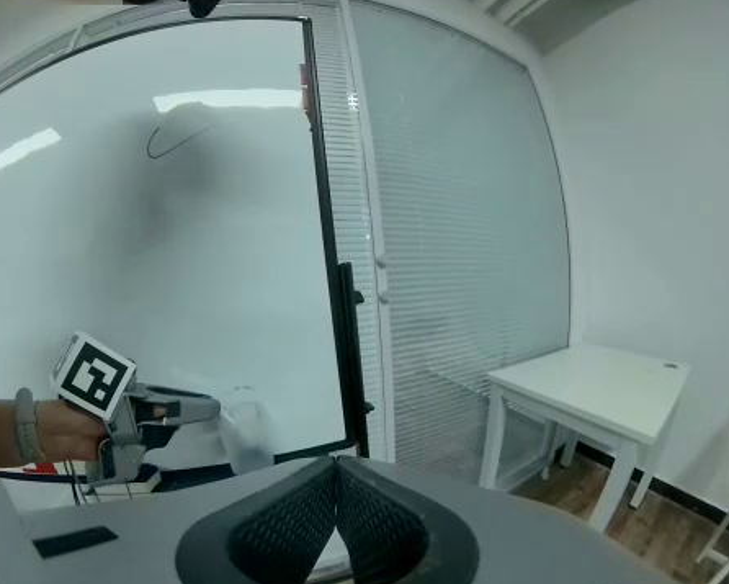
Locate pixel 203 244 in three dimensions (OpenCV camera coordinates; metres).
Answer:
(-0.238, -0.078, 0.329)

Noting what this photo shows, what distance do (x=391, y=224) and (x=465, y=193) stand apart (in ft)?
1.105

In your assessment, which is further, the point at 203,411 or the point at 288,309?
the point at 288,309

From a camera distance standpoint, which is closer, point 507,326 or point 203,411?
point 203,411

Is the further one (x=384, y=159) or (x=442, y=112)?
(x=442, y=112)

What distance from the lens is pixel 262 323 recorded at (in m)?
0.359

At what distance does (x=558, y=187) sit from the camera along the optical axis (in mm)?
1105

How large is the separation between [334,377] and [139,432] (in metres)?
0.294

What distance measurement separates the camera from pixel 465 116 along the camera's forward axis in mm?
885

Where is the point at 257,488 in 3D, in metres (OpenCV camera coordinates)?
(-0.035, 0.065, 0.062)

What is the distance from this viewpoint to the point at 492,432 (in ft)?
2.803

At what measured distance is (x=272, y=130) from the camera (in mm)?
371

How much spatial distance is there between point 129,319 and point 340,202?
0.585 m

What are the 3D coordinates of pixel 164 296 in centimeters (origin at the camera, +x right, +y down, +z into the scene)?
(-29.7, -0.2, 30.4)

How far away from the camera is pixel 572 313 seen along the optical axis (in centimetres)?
111.9

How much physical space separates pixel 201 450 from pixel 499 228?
3.706 feet

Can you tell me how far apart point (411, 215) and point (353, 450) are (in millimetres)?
678

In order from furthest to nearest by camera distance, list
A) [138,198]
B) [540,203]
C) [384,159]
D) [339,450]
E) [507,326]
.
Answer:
[540,203], [507,326], [384,159], [339,450], [138,198]

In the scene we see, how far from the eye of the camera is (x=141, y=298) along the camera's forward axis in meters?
0.289

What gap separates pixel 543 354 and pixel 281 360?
3.956 ft

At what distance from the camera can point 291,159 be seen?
38.3cm

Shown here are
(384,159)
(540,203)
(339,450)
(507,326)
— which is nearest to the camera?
(339,450)

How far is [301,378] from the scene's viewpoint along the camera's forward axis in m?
0.377
